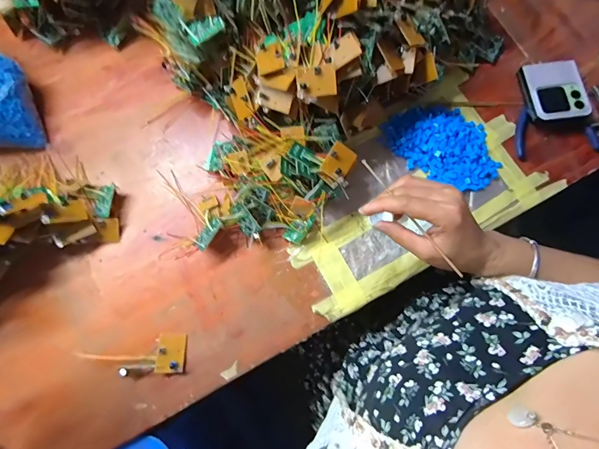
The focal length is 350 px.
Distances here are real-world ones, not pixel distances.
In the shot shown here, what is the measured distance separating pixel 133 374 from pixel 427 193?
0.391m

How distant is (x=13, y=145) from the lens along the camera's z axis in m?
0.510

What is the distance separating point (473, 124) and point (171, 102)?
433 mm

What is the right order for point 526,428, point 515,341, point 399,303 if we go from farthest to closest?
point 399,303 > point 515,341 > point 526,428

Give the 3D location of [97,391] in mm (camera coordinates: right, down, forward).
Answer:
(-235, 196, 434)

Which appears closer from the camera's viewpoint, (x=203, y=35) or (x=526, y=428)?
(x=526, y=428)

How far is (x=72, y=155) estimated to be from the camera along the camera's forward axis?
516 millimetres

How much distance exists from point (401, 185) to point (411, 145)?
165mm

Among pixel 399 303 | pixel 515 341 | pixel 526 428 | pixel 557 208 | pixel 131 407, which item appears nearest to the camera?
pixel 526 428

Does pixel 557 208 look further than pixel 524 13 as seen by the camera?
Yes

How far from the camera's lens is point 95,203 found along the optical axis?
1.574 ft

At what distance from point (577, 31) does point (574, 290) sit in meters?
0.504

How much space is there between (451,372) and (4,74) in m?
0.636

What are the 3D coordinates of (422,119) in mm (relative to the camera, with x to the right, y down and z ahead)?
(171, -145, 478)

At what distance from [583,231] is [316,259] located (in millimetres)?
905

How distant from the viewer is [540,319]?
0.835ft

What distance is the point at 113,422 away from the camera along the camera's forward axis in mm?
426

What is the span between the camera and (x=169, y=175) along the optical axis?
0.497 m

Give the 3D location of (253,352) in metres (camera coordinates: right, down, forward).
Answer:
(-0.054, 0.156, 0.436)

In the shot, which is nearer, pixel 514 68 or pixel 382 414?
pixel 382 414

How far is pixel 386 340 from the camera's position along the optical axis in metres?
0.415

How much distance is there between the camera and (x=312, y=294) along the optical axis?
1.468 feet

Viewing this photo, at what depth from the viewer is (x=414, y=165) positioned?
18.84 inches
